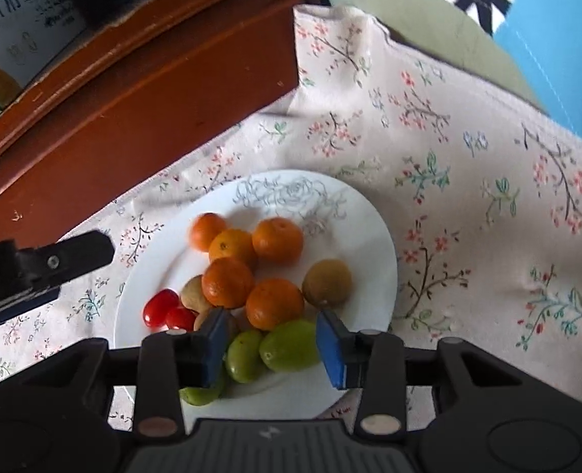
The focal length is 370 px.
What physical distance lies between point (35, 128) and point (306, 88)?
26.5 centimetres

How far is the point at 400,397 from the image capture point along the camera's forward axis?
2.69 inches

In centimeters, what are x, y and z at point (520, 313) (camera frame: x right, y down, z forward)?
(12.3, 4.1, 17.3)

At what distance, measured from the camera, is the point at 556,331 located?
160mm

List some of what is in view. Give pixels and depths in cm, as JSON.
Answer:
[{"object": "floral cloth", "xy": [503, 200], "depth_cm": 19.4}, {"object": "white plate", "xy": [366, 236], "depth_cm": 23.5}]

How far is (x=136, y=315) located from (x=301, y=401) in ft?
0.486

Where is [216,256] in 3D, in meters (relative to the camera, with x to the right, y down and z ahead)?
(-0.049, 0.013, 0.249)

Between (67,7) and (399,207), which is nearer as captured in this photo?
(399,207)

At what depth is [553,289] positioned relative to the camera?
0.534 ft

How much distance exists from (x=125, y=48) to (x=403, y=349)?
299 millimetres

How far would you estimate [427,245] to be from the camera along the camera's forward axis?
0.227m

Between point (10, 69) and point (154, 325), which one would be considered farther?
point (10, 69)

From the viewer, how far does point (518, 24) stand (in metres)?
0.119

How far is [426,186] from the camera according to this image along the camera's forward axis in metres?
0.249

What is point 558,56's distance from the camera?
0.356 feet

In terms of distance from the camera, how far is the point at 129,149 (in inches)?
13.50

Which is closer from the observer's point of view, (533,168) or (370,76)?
(533,168)

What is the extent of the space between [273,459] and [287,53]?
13.60 inches
